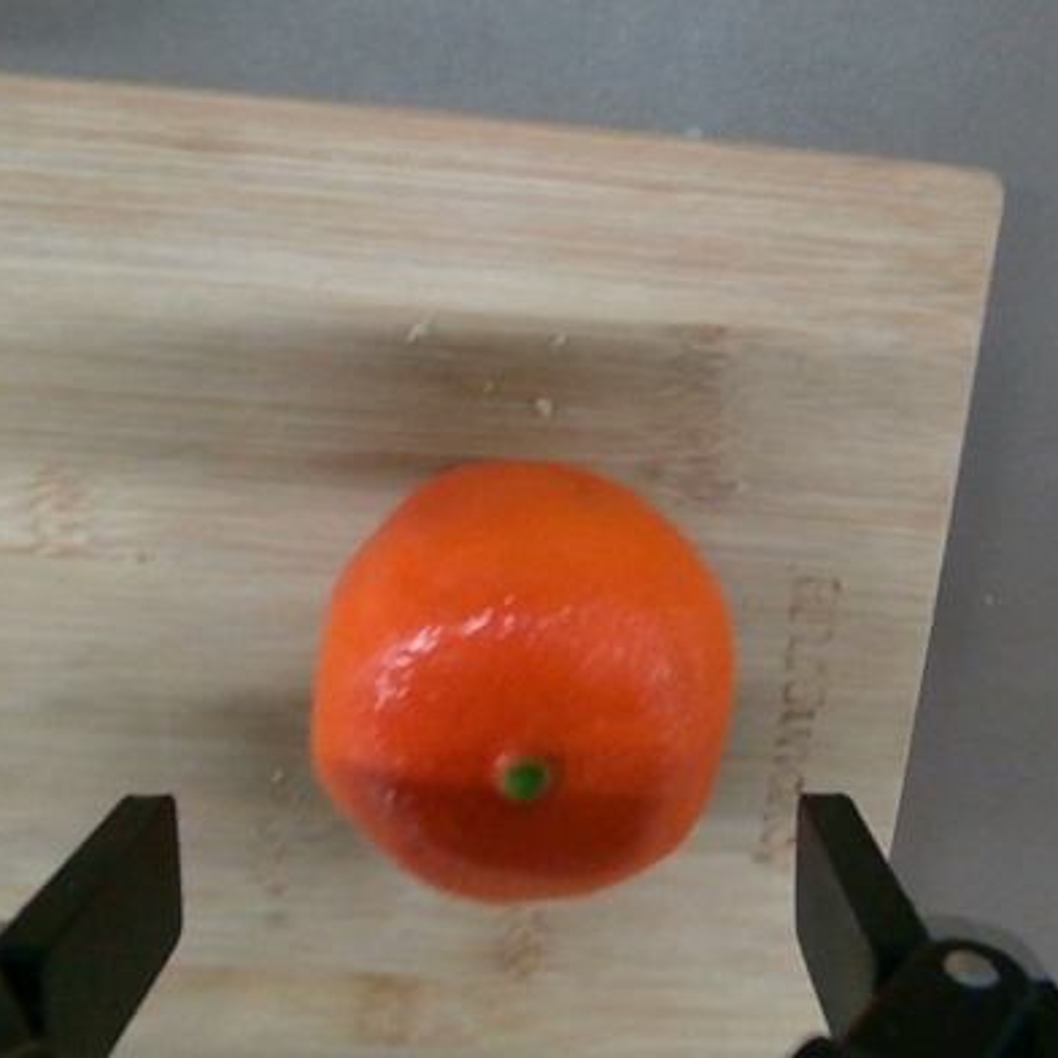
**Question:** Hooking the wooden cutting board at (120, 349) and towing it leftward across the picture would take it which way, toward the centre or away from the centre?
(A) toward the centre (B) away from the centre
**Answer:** (B) away from the centre

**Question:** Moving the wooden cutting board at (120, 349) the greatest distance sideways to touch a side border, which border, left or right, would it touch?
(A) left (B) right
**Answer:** (B) right

